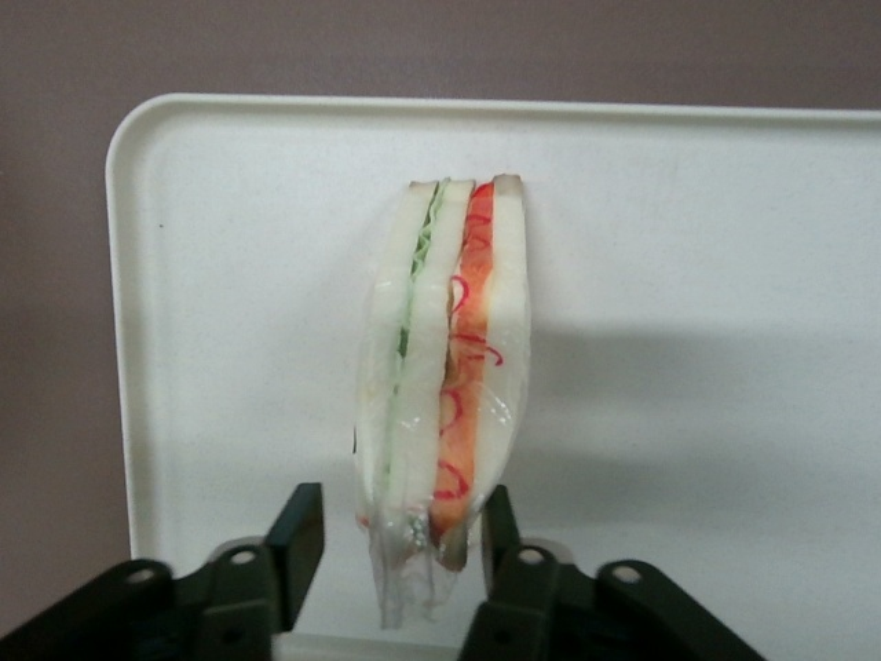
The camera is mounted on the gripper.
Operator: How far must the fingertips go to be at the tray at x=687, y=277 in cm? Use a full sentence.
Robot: The separation between the fingertips and the tray at x=687, y=277 measures 14.8 centimetres.
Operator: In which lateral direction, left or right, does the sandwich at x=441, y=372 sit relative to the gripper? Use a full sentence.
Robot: From the hand's current position, the sandwich at x=441, y=372 is to the right.
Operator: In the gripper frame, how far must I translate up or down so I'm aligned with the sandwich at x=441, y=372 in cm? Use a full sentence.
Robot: The up/down offset of the sandwich at x=441, y=372 from the tool axis, in the gripper's frame, is 4.4 centimetres up.
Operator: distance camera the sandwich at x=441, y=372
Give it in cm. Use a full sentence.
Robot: From the viewpoint of this photo, the sandwich at x=441, y=372 is 14.9 centimetres away.
